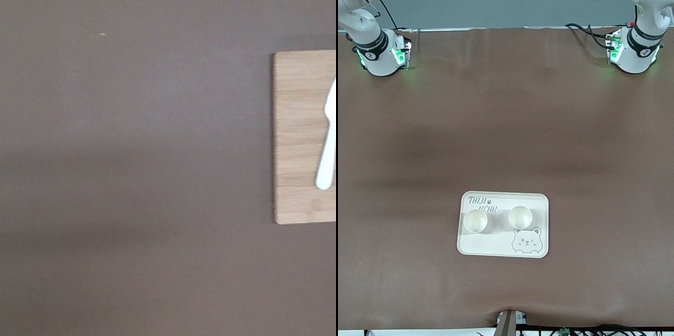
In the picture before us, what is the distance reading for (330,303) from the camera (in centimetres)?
62.6

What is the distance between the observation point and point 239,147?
599 mm

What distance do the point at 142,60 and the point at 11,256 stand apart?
330 millimetres

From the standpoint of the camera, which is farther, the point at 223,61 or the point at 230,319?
the point at 230,319

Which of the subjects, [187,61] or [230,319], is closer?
[187,61]

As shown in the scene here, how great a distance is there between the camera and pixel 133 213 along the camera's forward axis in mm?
608

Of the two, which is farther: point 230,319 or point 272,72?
point 230,319

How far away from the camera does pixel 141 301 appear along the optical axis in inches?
24.49

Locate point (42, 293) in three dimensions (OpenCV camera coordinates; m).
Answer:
(-0.181, 0.182, 0.619)

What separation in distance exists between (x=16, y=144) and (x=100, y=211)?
0.146 meters

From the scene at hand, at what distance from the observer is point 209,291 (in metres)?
0.622

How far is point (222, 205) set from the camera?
608 mm

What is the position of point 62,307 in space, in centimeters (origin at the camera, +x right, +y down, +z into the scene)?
(-15.4, 20.5, 62.2)

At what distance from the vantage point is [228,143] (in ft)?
1.963

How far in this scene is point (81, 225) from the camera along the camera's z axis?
0.609 metres

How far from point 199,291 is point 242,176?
0.595 ft

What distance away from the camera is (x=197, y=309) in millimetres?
625

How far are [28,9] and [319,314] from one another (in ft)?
1.961

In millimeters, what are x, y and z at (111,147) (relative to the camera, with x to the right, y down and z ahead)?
(-77, -27, 597)

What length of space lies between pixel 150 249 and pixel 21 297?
0.201 metres

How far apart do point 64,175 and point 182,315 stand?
26.8cm
